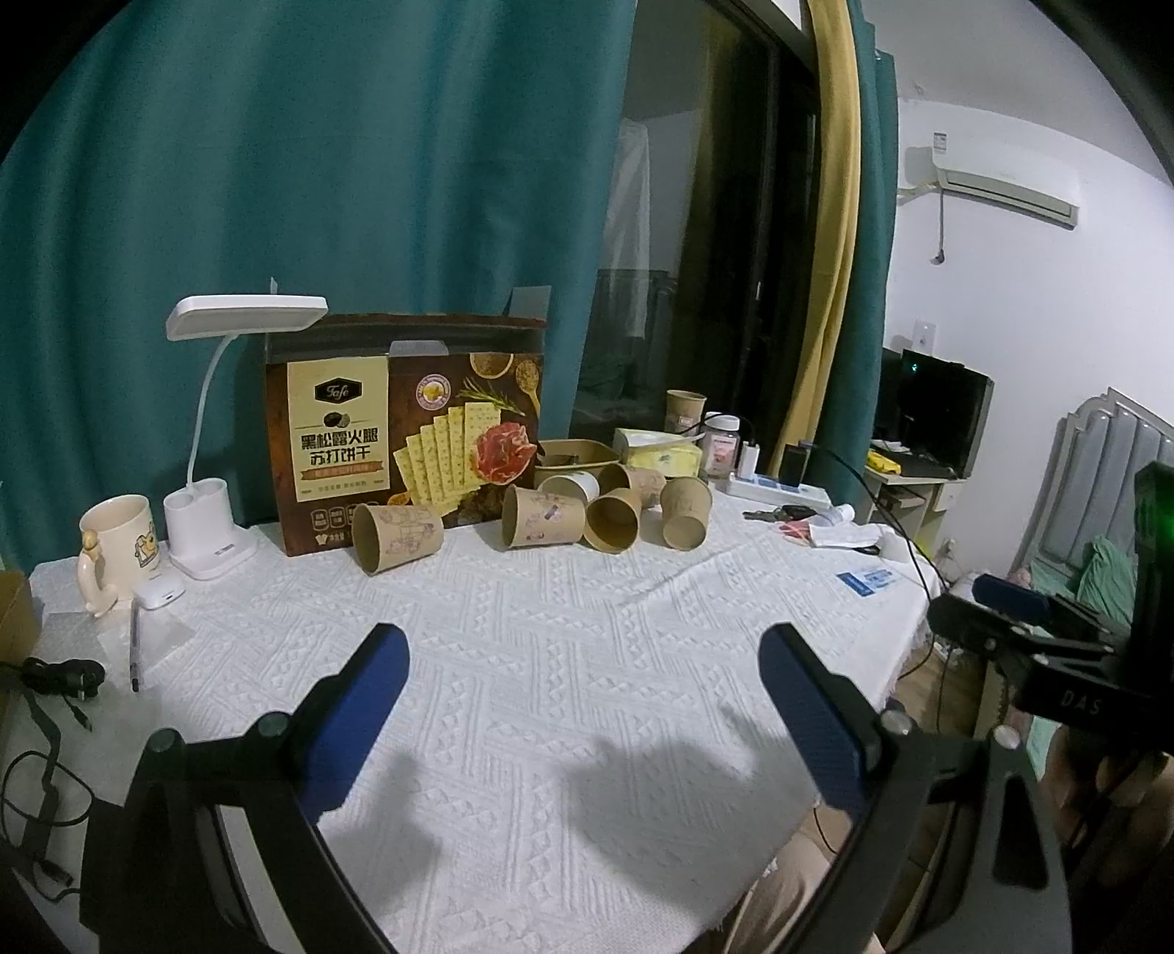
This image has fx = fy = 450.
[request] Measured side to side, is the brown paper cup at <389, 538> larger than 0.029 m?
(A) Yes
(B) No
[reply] (A)
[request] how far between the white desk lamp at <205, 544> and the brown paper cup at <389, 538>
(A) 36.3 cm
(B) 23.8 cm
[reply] (B)
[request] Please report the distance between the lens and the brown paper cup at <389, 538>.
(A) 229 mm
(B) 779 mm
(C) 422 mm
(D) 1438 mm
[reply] (C)
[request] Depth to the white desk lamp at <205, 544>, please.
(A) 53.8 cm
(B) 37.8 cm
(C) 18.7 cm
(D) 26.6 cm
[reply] (B)
